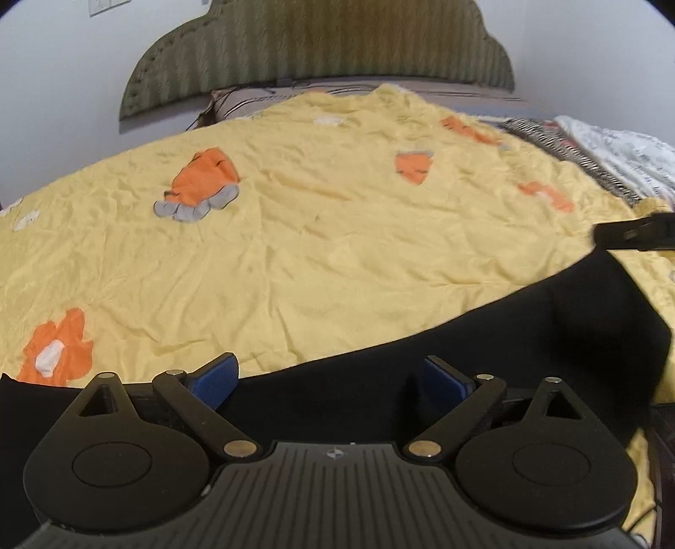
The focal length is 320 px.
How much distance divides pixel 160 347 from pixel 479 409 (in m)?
0.185

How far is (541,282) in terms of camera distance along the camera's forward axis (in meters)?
0.220

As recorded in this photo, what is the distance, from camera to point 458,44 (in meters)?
1.241

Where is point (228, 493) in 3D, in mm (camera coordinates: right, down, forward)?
(-20, 39, 48)

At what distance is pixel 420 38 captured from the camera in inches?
45.39

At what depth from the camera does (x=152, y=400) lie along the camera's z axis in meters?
0.082

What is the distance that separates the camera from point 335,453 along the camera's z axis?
0.061 m

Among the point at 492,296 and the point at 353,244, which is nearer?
the point at 492,296

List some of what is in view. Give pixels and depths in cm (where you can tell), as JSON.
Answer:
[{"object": "white cloth", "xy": [625, 152]}, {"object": "black pants", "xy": [506, 338], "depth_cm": 18.4}, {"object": "striped cloth", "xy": [570, 144], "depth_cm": 63.0}, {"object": "yellow bedspread", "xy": [295, 254], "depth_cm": 24.5}, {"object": "green headboard", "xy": [321, 47], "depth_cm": 103.0}]

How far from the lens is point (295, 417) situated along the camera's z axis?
5.52 inches

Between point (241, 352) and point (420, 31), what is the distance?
65.00 inches

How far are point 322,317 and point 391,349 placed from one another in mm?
49

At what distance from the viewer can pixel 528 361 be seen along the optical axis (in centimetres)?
17.0

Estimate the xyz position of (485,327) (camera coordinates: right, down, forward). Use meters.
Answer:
(0.099, 0.028, 0.190)

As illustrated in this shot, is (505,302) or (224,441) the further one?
(505,302)

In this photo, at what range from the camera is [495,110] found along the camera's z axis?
904 millimetres

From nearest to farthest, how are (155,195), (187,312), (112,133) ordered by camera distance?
(187,312) → (155,195) → (112,133)

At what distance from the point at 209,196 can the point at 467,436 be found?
0.324 m
